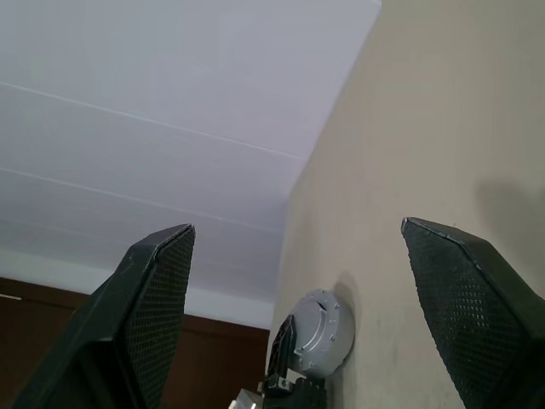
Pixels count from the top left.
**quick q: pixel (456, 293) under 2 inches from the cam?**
no

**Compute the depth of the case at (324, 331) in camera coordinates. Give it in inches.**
12.3 inches

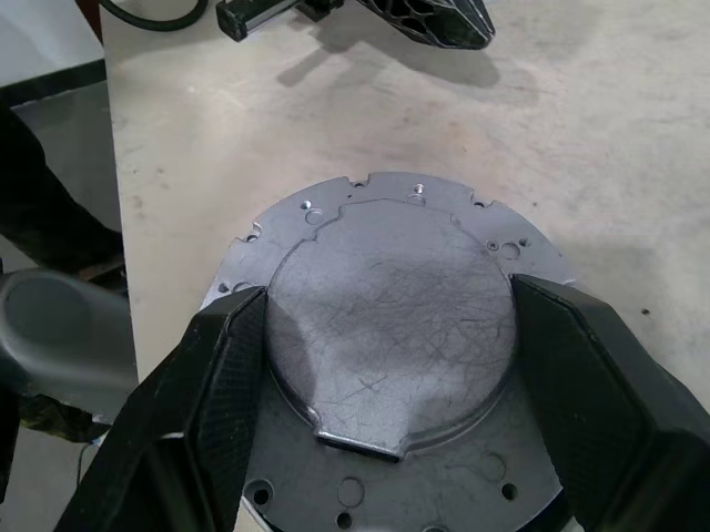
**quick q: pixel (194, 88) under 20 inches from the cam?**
yes

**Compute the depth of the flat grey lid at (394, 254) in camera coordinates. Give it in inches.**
4.1 inches

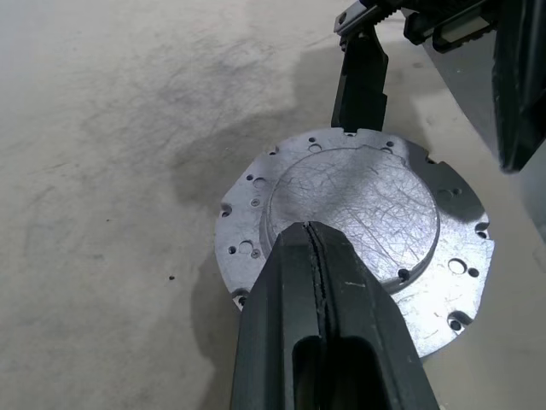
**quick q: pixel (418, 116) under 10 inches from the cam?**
yes

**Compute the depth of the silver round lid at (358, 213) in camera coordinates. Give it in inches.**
4.4 inches

